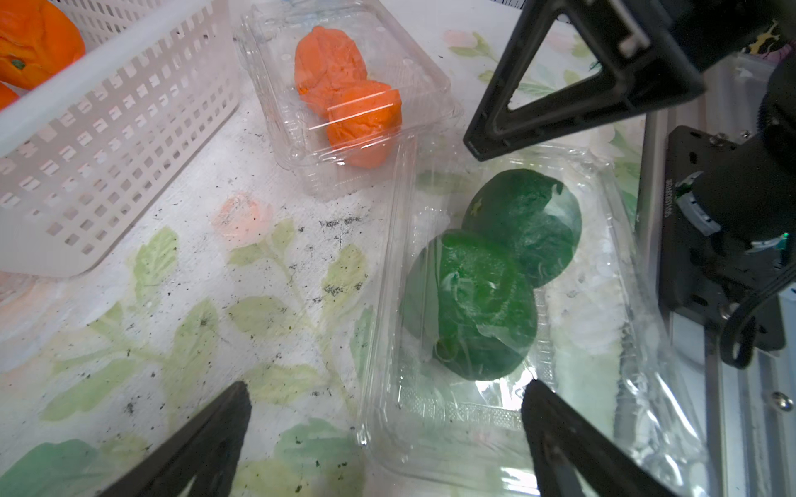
The container seen at (440, 425): still ahead of the fingertips after they advance 7 cm in the direction they face? Answer yes or no. -> No.
Is the gripper pointing at the container seen at (440, 425) tightly enough, meaning within 4 cm? Answer yes or no. -> No.
